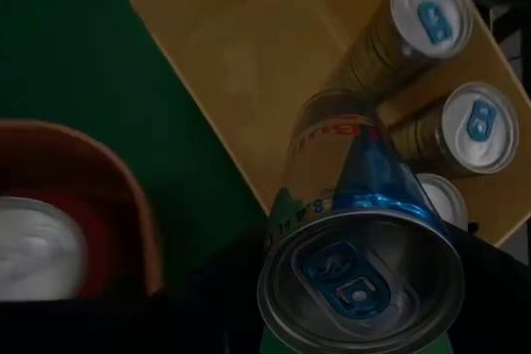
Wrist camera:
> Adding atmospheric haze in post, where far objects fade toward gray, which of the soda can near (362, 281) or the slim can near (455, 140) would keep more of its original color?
the soda can
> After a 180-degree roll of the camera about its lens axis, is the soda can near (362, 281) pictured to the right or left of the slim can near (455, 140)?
right
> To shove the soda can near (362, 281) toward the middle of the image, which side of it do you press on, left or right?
right
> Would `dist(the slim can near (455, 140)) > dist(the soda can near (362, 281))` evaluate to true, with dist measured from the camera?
yes
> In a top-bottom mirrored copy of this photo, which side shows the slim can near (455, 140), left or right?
right
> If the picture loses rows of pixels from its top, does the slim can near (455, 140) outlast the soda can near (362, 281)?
no
